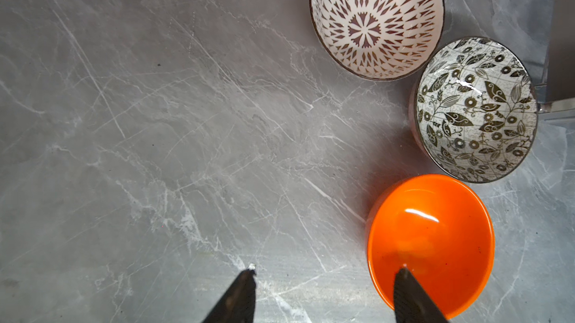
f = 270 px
What lateral correction lines the TCP up with the white lattice bowl @ (375, 0)?
a) right 4.7 cm b) left 4.7 cm
-> a
whats the distance to the orange bowl @ (428, 224) from the gripper fingers
a) 29.8 cm b) 18.6 cm
-> b
if the hand moves 12 cm straight ahead, does it still fall short of the white lattice bowl @ (375, 0)
a) No b) Yes
-> b
How far would my fingertips travel in a straight line to get to the leaf-patterned bowl @ (473, 109)?
a) 35.4 cm b) 24.4 cm
-> b
